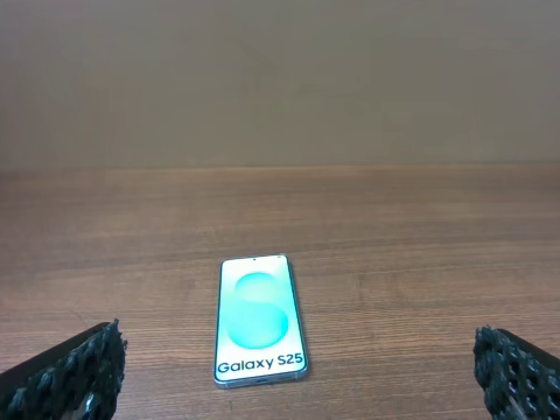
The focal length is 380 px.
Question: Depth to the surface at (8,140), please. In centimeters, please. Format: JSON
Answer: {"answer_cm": 60.8}

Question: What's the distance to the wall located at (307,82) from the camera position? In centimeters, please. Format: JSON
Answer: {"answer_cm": 56.2}

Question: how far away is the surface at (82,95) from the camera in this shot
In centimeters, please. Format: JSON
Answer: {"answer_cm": 57.4}

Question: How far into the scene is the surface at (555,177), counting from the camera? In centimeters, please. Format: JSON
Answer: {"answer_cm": 57.0}

